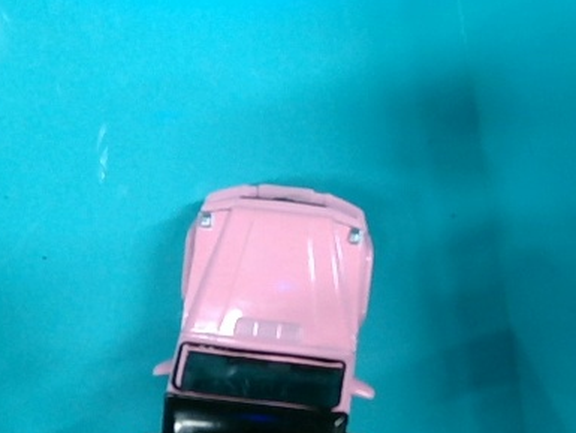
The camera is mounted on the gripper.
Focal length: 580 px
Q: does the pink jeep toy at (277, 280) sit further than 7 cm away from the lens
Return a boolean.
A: true
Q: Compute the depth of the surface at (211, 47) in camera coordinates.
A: It's 17.0 cm away.
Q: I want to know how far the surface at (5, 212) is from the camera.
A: Looks like 16.9 cm.
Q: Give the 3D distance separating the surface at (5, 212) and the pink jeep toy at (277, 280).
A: I'd say 8.3 cm.
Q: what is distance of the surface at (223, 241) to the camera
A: 15.3 cm from the camera.
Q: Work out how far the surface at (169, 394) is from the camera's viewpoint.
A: Around 13.8 cm.
